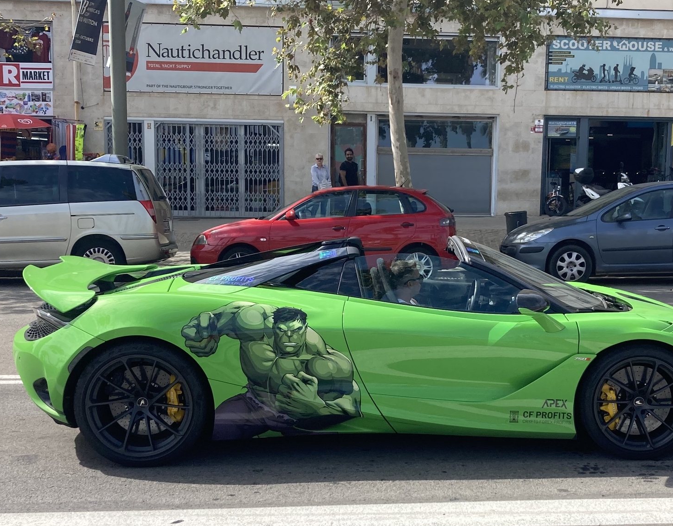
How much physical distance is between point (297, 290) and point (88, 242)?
8.45 metres

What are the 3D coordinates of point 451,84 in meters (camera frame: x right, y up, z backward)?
(2.68, 4.13, -23.15)

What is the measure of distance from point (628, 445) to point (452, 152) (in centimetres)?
1865

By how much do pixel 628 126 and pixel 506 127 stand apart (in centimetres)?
304

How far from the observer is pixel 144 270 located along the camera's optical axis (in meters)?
6.51

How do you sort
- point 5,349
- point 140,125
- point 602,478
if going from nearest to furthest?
point 602,478 < point 5,349 < point 140,125

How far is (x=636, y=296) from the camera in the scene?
20.6 ft

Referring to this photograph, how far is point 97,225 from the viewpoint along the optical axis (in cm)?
1340

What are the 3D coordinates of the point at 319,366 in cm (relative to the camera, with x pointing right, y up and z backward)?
(-9, -56, -528)

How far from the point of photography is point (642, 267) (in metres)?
13.5

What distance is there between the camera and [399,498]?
4840 millimetres

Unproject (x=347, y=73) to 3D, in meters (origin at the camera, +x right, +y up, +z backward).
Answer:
(0.21, 3.25, -17.25)

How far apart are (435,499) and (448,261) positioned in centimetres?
147

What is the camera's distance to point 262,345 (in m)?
5.31

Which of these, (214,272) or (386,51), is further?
(386,51)

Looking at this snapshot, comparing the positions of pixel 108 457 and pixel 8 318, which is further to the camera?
pixel 8 318

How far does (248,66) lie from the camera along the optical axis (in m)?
23.0

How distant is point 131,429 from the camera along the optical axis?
5385 millimetres

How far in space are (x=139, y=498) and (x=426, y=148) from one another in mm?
19208

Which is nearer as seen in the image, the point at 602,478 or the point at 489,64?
the point at 602,478

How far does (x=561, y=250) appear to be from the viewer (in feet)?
44.0

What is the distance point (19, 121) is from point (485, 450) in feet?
62.1

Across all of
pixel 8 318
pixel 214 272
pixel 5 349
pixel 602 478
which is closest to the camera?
pixel 602 478
